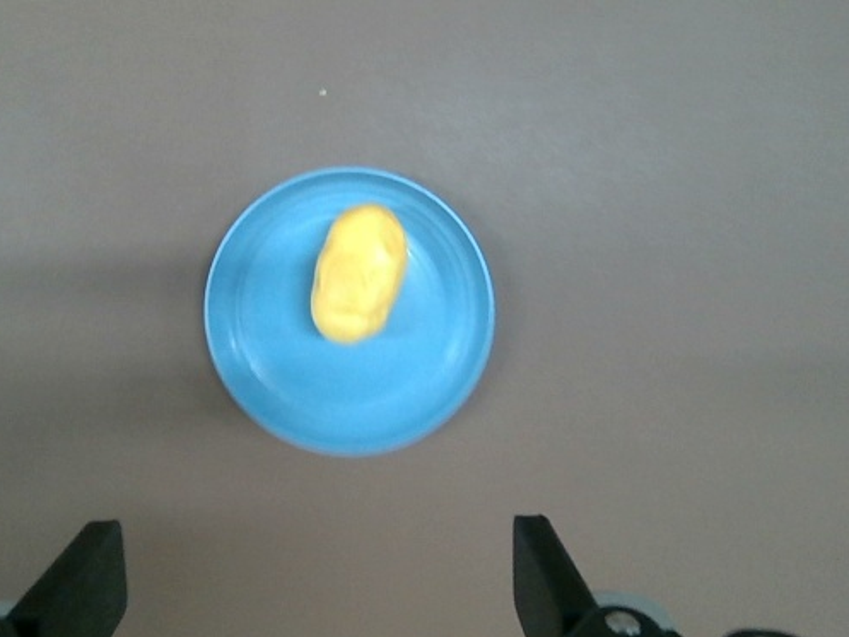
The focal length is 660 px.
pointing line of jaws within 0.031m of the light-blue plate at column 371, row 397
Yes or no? No.
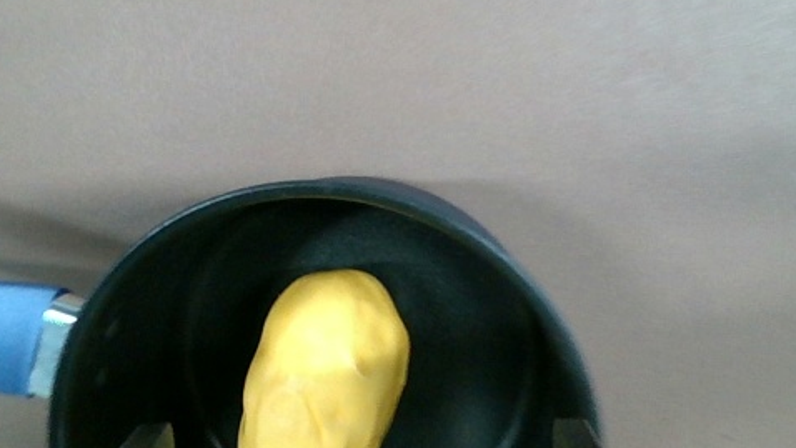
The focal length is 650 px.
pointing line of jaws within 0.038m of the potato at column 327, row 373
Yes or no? Yes.
